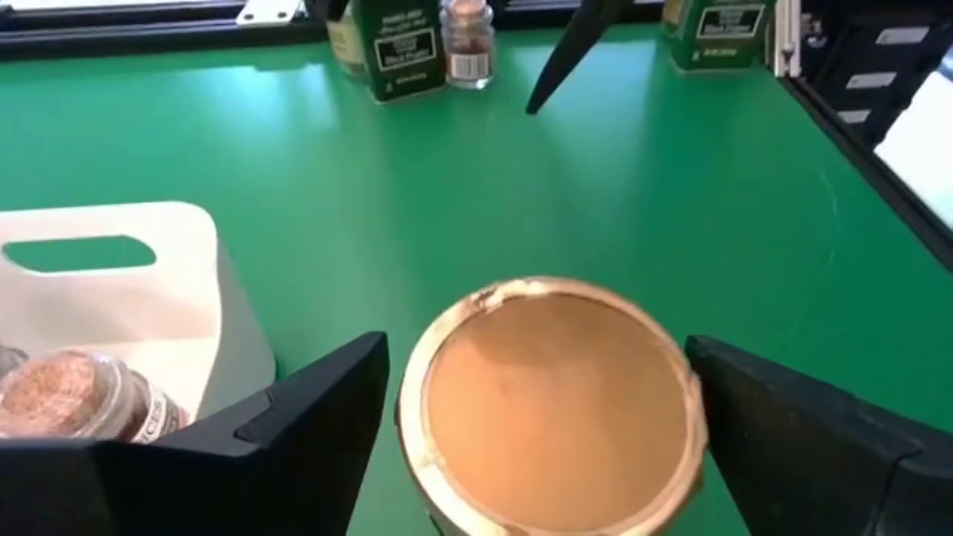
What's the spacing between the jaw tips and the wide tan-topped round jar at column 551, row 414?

0.9 in

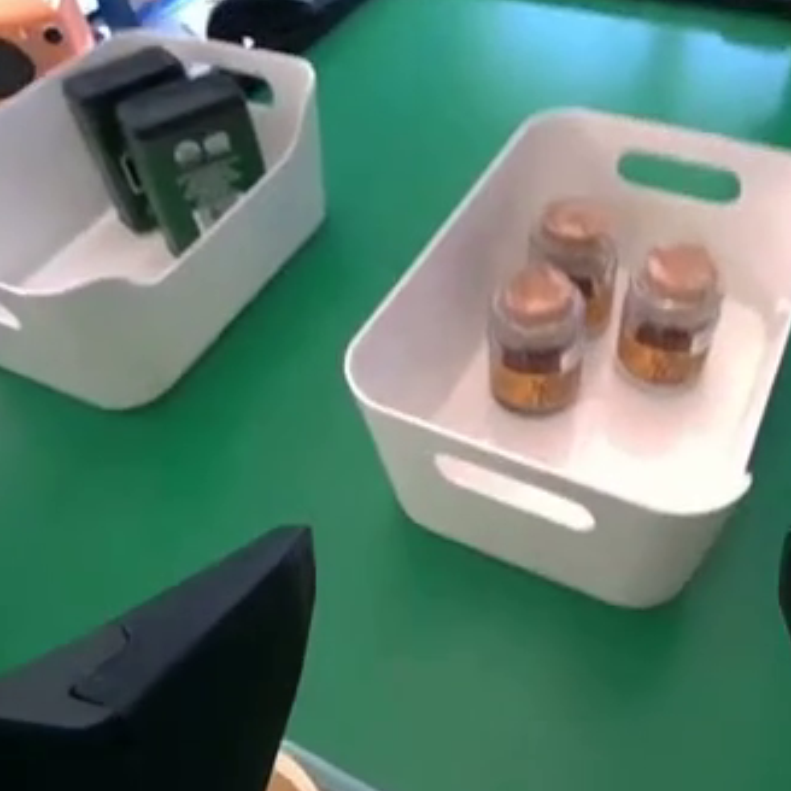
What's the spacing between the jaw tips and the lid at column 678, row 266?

9.4 in

